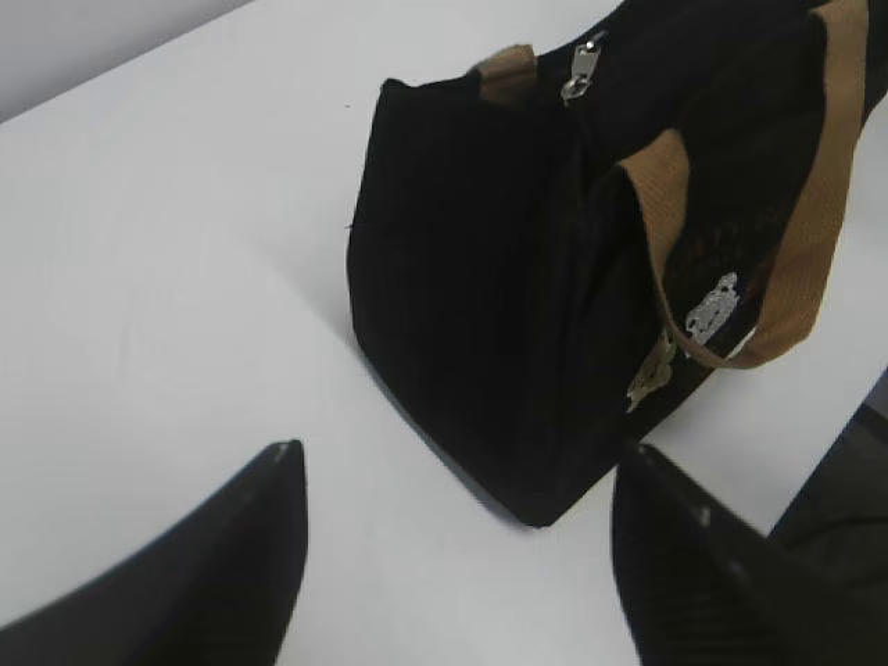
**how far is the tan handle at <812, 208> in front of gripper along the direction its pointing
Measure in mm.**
145 millimetres

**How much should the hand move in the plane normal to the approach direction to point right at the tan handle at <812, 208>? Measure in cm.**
12.8 centimetres to the right, then 2.1 centimetres up

